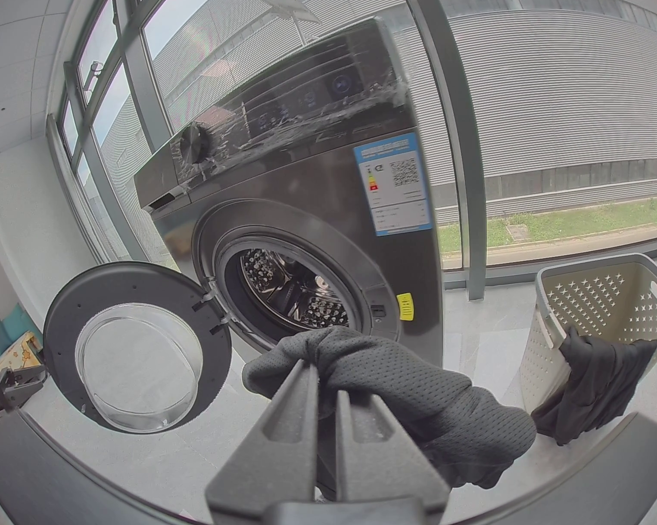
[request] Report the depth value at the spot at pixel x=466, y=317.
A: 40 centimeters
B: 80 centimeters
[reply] B
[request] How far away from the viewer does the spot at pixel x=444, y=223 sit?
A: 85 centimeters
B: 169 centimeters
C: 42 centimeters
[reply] A
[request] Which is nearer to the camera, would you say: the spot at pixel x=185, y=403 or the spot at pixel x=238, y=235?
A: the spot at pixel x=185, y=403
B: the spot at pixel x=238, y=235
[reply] B
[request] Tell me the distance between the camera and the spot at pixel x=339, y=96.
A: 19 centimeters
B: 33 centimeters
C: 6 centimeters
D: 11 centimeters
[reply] A
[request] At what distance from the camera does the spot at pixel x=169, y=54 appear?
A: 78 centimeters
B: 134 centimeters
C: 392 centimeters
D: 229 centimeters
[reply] A
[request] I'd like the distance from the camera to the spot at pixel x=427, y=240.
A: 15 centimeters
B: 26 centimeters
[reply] B
